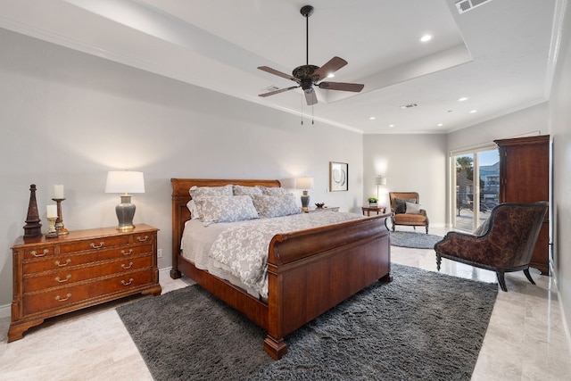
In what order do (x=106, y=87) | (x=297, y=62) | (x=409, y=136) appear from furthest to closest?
(x=409, y=136) → (x=297, y=62) → (x=106, y=87)

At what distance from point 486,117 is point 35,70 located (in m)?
7.73

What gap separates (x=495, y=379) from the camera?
1.58 m

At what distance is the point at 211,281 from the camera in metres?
2.58

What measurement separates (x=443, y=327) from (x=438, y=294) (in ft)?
2.33

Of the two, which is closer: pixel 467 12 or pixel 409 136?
pixel 467 12

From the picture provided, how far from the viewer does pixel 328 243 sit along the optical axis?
7.35ft

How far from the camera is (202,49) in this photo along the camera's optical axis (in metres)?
2.83

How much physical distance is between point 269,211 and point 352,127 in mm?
4178

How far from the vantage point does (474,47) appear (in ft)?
8.98

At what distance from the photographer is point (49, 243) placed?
2121 mm

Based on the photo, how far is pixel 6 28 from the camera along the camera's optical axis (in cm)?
234

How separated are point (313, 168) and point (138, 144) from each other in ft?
11.6

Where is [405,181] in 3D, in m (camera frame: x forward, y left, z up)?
(7.20, -3.48, 0.26)

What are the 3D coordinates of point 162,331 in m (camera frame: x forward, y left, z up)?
(2.10, 1.04, -1.19)

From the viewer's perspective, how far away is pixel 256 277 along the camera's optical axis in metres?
1.93

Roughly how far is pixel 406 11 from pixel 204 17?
202 centimetres

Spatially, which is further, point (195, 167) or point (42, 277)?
point (195, 167)

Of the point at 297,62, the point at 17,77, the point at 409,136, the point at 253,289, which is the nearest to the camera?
the point at 253,289

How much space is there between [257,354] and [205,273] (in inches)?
44.1

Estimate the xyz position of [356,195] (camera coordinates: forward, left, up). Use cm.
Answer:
(696, -199, -15)

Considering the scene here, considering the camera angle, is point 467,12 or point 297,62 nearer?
point 467,12

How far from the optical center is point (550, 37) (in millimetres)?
2555
